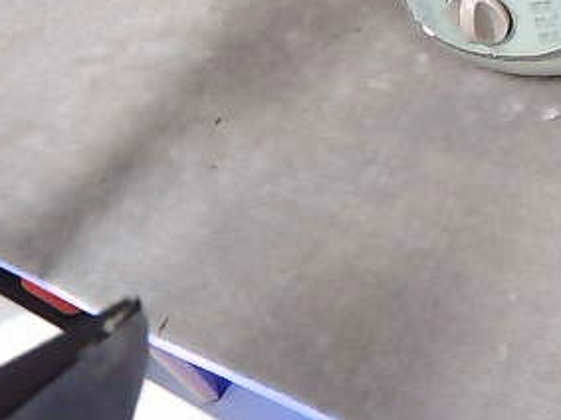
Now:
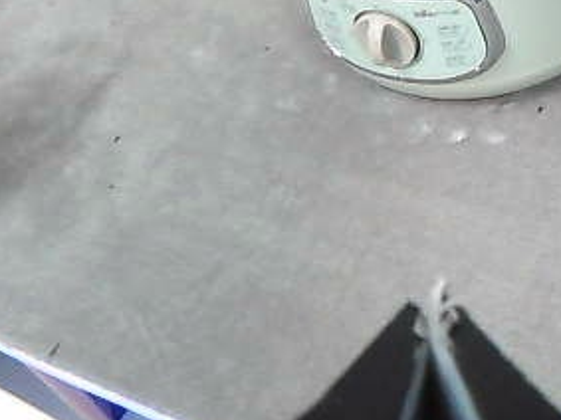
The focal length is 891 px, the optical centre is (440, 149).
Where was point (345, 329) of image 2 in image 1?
[441, 307]
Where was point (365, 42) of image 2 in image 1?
[458, 20]
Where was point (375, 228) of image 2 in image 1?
[469, 207]
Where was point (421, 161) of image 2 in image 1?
[513, 139]
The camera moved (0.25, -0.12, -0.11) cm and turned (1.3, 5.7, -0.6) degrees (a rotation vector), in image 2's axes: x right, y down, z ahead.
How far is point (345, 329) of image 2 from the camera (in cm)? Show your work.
Match in image 1: (441, 307)
Lens distortion: small
Without the rotation = (441, 307) rotated by (-1.3, -5.7, 0.6) degrees = (350, 328)
Disparity in x = 350 - 345 = 5 px, too small to triangulate
Estimated depth ≈ 50.0 cm
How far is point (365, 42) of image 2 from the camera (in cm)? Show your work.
Match in image 1: (458, 20)
Lens distortion: small
Without the rotation = (458, 20) rotated by (-1.3, -5.7, 0.6) degrees = (371, 40)
Disparity in x = 371 - 365 = 6 px, too small to triangulate
Estimated depth ≈ 51.1 cm
